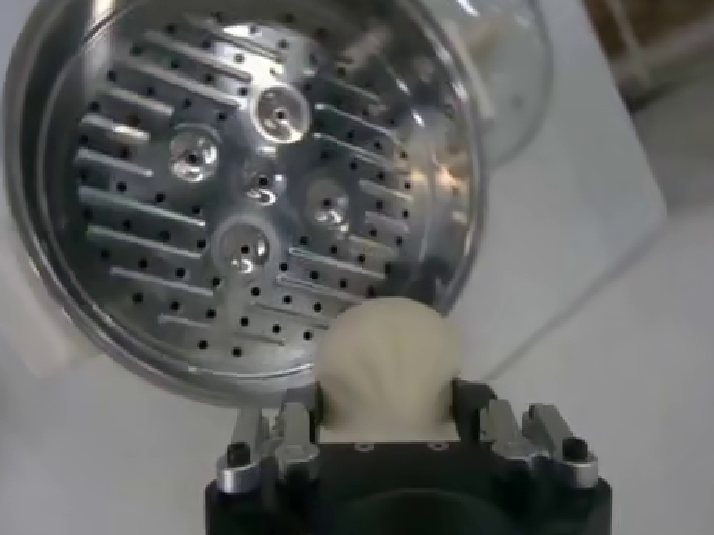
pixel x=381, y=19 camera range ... 37.4 cm
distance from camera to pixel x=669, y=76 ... 143.9 cm
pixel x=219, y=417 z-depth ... 50.4 cm
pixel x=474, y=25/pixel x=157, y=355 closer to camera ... pixel x=157, y=355
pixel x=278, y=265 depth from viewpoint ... 37.8 cm
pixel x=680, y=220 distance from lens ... 73.1 cm
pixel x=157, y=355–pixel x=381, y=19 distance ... 28.6 cm
